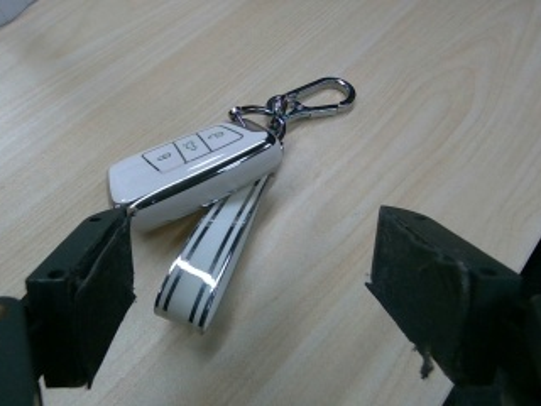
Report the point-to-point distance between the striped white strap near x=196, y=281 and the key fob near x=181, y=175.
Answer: 3.7 cm
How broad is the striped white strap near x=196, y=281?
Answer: 1.7 cm
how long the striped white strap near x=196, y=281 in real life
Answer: 4.9 cm
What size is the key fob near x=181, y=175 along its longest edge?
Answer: 6.3 cm
